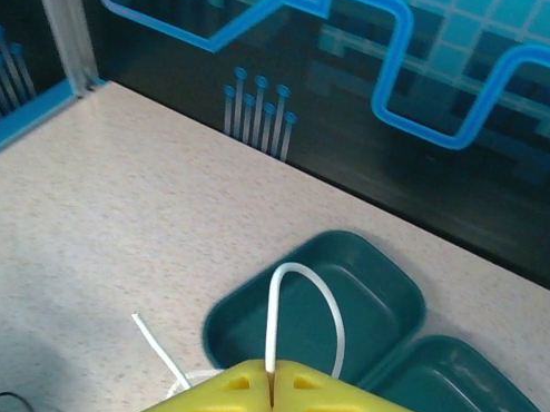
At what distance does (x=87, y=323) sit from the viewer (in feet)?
1.665

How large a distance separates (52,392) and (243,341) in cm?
21.3

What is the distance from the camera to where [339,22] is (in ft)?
1.757

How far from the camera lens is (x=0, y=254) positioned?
0.556 m

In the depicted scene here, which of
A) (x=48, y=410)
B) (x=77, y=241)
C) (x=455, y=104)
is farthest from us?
(x=77, y=241)

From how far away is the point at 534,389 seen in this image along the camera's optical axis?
51.3 cm

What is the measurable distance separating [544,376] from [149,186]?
0.586 m

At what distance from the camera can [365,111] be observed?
593 mm

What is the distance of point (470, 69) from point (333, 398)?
0.504 meters

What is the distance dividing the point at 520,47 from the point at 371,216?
29.5 cm

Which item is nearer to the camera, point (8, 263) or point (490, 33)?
point (490, 33)

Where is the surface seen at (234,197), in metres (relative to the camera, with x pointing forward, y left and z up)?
(0.660, 0.062, 0.012)

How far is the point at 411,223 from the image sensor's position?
2.193ft

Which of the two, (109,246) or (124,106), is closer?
(109,246)

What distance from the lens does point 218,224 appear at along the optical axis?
0.624m

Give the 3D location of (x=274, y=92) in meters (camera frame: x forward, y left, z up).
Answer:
(0.648, 0.001, 0.166)

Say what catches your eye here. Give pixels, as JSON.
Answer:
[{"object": "white cable", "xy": [272, 316]}]

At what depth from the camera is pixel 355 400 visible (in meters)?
0.071
